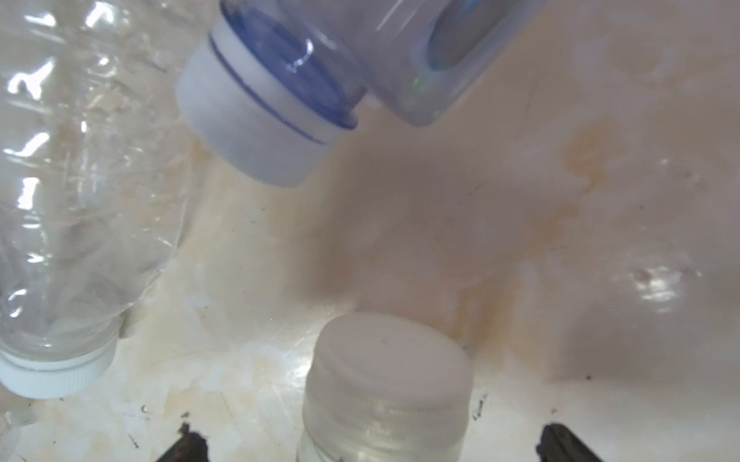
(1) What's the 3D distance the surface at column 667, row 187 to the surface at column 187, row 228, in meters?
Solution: 0.135 m
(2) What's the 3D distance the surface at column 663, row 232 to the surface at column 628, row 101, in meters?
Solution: 0.031 m
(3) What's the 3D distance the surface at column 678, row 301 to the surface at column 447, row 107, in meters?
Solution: 0.074 m
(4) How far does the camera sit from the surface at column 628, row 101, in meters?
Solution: 0.091 m
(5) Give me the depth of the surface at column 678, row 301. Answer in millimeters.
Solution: 100 mm
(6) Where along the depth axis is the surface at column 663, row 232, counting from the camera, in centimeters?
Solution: 9.7 cm
